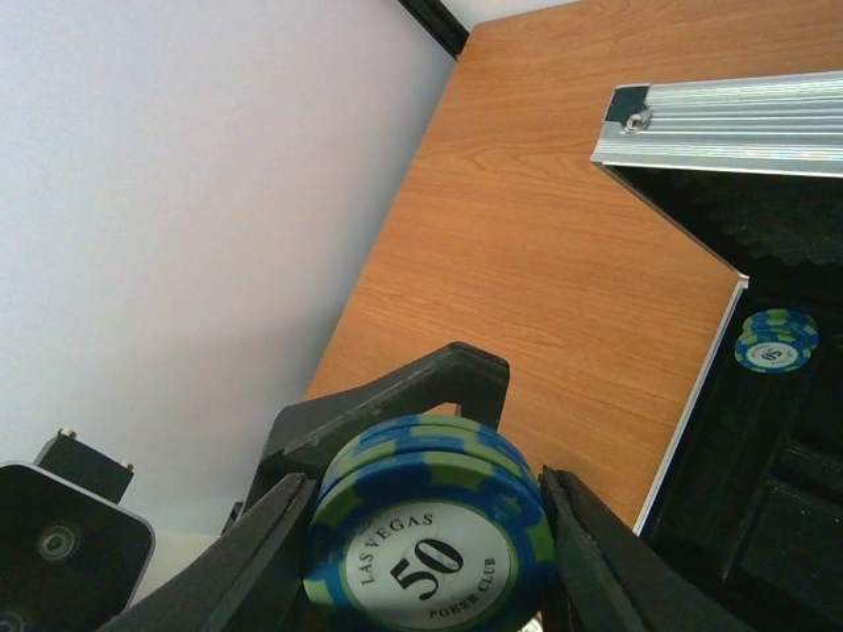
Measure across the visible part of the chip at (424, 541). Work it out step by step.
Physical size ≈ 3.8 cm
Edge pixels: (308, 540), (553, 543)
Size in pixels = sqrt((553 - 308)^2 + (543 - 540)^2) = 245 px
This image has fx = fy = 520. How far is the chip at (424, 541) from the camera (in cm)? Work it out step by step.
Distance = focal length * physical size / size in pixels = 520 * 3.8 / 245 = 8.1 cm
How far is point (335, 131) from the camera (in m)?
0.672
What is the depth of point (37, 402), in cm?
53.4
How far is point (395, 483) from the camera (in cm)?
7.7
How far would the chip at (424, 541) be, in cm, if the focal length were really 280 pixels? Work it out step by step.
Distance = focal length * physical size / size in pixels = 280 * 3.8 / 245 = 4.3 cm
